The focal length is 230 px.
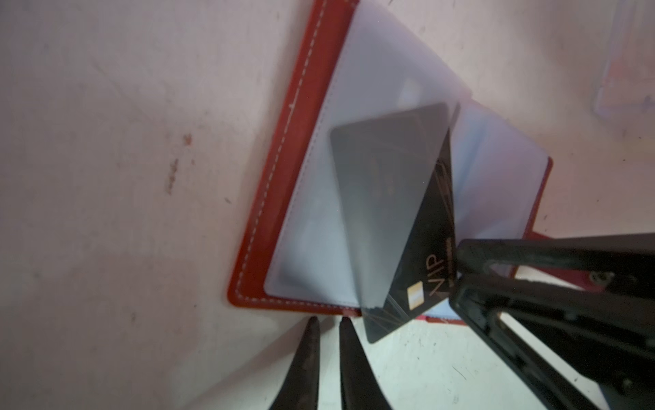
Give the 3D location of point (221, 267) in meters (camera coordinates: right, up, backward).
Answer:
(-0.037, -0.021, -0.079)

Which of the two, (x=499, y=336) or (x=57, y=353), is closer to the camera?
(x=57, y=353)

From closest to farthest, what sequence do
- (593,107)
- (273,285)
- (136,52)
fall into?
(136,52) < (273,285) < (593,107)

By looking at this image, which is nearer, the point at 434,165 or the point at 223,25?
the point at 223,25

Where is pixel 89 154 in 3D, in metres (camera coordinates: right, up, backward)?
(-0.064, 0.012, -0.061)

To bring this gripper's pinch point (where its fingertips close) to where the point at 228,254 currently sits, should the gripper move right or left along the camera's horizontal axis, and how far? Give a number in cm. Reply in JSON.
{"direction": "left", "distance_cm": 3.4}

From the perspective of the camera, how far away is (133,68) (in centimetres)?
6.1

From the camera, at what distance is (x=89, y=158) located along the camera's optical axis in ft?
0.200

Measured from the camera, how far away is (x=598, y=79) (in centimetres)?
15.2

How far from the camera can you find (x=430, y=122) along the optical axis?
9.3cm

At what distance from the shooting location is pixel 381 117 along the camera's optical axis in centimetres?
8.5

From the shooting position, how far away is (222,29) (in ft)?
0.220

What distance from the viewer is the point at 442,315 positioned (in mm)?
126

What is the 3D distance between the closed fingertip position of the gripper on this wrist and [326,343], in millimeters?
10

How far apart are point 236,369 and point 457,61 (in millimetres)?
150

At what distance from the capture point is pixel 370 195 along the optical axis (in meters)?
0.088

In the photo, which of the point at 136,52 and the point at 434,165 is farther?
the point at 434,165

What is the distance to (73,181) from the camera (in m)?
0.061

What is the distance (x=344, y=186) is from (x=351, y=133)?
0.018 meters

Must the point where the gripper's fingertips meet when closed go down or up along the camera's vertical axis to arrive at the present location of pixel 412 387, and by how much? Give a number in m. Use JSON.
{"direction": "down", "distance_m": 0.048}

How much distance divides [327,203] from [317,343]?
0.045 metres

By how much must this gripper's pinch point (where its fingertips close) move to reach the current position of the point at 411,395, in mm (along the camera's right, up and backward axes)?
(47, -52, -35)

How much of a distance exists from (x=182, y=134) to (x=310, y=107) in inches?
1.58

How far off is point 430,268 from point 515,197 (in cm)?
6.8

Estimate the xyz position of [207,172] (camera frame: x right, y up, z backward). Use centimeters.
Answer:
(-3.8, 0.9, -7.2)

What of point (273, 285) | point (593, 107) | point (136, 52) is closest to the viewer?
point (136, 52)
